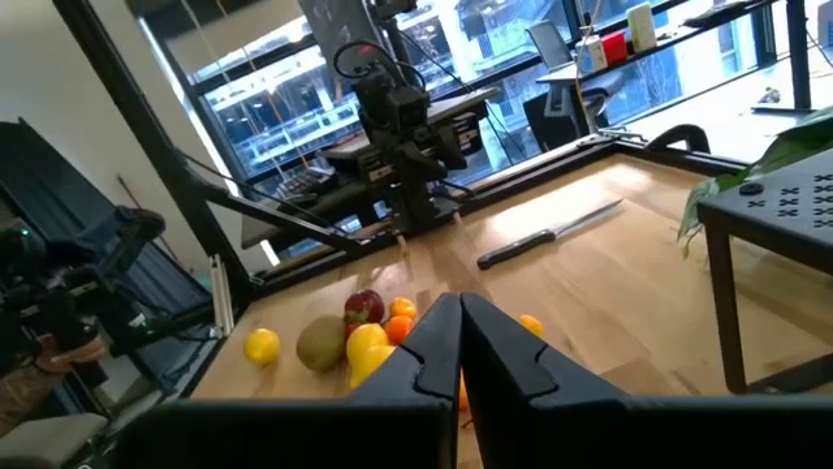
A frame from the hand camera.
### Sweeping the red apple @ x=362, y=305 away from the leafy plant means moving it which way in the image, right or left?
(1) right
(2) left
2

### If arms enter from the left and right edges of the photo and the nearer arm always does the grasp, should the left arm take the leafy plant?
(1) no
(2) yes
1

### If the photo is rotated 90 degrees clockwise, which ends up farther right: the red apple or the leafy plant?
(1) the red apple
(2) the leafy plant
2

### If a second camera were placed far out along the first camera's view direction, facing back at it, which object would it see as more distant, the red apple or the leafy plant?
(1) the leafy plant
(2) the red apple
1

### If a point cloud filter discards everything nearer than a cutoff distance, which of the fruit @ x=319, y=347 or the leafy plant could survive while the other is cut?
(1) the fruit
(2) the leafy plant
1

